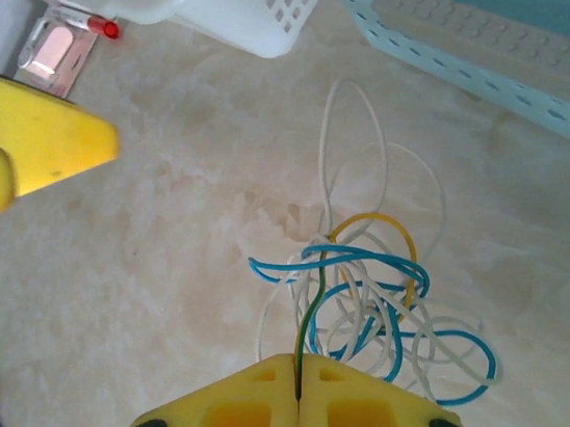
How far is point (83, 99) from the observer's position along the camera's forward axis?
42.5 centimetres

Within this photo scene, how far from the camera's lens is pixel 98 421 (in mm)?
292

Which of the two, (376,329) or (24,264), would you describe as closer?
(376,329)

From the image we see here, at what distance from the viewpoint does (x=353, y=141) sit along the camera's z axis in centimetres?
23.8

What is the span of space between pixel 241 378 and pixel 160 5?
17.4 centimetres

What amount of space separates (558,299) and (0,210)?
0.197 meters

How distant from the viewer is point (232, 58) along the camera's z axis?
315 millimetres

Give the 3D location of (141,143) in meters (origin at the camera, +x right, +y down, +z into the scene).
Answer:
(-0.121, -0.059, 0.349)

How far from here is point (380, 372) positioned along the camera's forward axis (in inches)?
7.72

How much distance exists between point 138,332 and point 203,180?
119 mm

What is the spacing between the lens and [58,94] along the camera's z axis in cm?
44.9

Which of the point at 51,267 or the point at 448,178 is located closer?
the point at 448,178

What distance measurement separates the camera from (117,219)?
0.341m

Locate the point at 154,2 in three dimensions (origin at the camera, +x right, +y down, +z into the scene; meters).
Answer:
(-0.060, -0.097, 0.190)

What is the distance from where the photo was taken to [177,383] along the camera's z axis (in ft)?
0.858

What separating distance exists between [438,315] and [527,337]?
0.037 meters

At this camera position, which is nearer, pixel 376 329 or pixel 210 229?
pixel 376 329
